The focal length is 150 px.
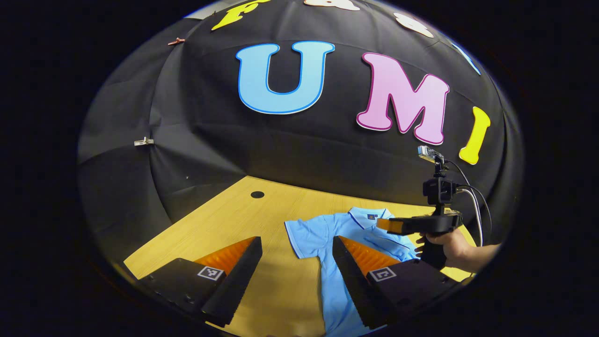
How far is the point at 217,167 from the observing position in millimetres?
591

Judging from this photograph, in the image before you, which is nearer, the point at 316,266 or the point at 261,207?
the point at 316,266

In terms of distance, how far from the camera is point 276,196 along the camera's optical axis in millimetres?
549

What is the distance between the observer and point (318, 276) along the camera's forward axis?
0.247 metres

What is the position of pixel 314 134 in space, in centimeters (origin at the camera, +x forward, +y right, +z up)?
(45.8, 3.7, 13.3)

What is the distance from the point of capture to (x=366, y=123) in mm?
404

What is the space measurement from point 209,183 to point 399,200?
0.847 metres

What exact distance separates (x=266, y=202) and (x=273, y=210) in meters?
0.054

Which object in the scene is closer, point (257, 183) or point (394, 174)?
point (394, 174)

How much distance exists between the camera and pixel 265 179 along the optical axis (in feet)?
2.171

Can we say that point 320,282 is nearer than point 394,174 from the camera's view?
Yes

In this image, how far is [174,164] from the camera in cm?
47.8

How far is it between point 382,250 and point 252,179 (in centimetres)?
60.4

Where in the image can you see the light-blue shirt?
(332, 290)

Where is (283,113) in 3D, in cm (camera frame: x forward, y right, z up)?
(42.8, -5.8, 20.3)

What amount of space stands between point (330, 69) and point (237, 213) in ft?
1.904

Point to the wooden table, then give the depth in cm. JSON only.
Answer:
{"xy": [220, 220], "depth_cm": 39.0}

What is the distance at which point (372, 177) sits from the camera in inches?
19.91

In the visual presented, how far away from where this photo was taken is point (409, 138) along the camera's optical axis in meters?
0.394
